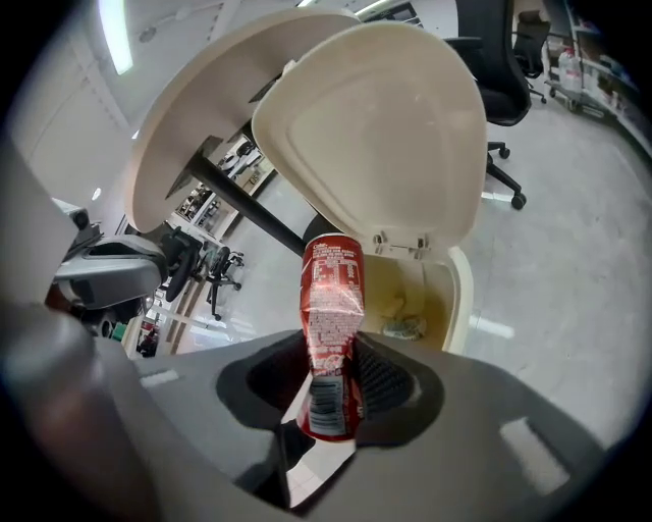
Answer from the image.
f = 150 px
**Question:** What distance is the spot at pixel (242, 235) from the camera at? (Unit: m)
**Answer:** 1.841 metres

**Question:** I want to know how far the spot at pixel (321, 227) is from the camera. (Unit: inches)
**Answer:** 36.1 inches

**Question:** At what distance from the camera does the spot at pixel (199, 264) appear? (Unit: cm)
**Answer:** 121.8 centimetres

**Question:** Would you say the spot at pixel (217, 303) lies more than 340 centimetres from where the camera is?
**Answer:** no

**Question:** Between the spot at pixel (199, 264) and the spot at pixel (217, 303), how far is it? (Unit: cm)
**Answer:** 49.0 centimetres

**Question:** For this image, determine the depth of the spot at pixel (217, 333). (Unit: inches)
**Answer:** 47.5 inches

